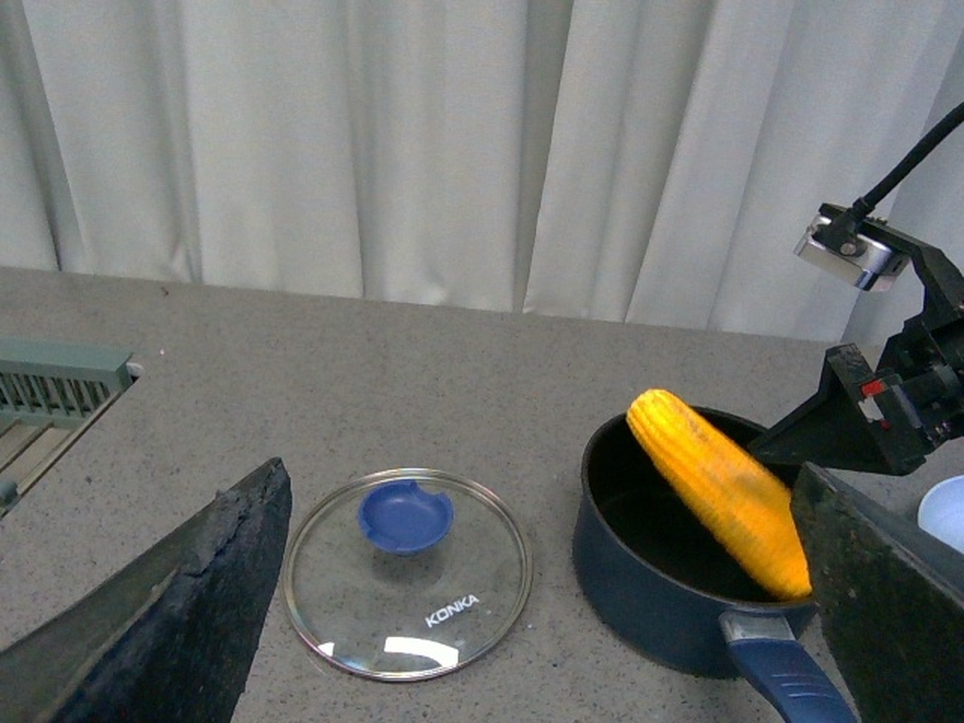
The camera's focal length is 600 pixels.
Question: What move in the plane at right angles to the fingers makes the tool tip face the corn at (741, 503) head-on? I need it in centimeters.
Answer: Right: 14 cm, then down: 17 cm

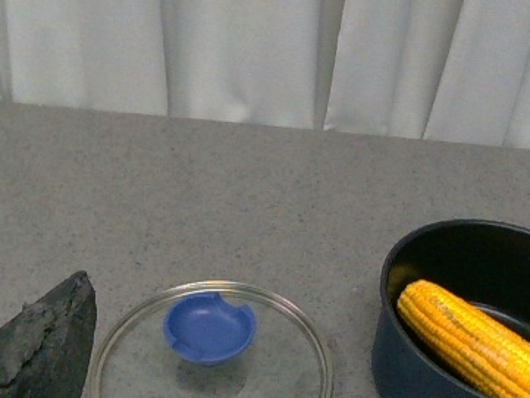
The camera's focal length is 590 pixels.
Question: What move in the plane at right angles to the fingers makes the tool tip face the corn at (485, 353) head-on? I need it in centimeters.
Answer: Right: 12 cm, then down: 21 cm

